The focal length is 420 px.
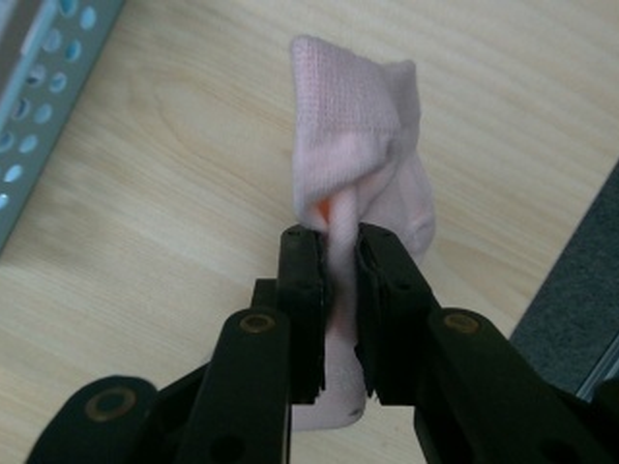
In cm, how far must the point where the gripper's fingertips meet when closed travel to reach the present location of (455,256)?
11.6

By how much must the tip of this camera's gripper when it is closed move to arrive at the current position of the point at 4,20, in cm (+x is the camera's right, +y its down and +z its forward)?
(-9.2, -6.7, 0.3)

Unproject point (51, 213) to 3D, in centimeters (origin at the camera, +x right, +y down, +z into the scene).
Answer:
(-12.9, -0.9, 20.5)

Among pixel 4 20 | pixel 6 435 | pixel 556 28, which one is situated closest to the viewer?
pixel 4 20

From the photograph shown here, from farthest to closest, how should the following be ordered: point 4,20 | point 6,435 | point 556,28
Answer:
point 6,435 → point 556,28 → point 4,20

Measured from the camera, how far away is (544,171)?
20.2cm

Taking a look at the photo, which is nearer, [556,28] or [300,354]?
[300,354]

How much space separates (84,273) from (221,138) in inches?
3.87

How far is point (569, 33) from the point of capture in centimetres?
19.3

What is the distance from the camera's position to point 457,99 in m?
0.197

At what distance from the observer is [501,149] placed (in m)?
0.200

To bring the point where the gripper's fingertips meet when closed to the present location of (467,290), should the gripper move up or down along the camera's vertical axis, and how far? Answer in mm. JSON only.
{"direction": "down", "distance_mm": 23}

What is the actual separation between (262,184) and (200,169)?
3.1cm

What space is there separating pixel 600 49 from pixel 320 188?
0.180 metres

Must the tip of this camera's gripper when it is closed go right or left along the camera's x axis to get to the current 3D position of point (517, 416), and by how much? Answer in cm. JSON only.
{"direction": "right", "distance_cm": 1.8}

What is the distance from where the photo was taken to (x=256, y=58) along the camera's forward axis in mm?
195

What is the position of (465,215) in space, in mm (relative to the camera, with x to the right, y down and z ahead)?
(75, -8, 205)

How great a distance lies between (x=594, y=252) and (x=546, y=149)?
78.7cm

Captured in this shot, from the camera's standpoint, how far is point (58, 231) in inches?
8.14

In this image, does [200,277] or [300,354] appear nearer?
[300,354]

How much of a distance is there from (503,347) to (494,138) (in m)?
0.161

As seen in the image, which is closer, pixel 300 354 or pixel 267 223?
pixel 300 354

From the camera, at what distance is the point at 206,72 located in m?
0.196

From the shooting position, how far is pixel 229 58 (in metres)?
0.195

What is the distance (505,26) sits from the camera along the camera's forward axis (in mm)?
193

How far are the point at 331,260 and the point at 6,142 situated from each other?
14.8cm

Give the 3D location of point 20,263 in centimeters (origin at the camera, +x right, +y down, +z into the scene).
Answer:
(-14.7, 1.6, 20.9)
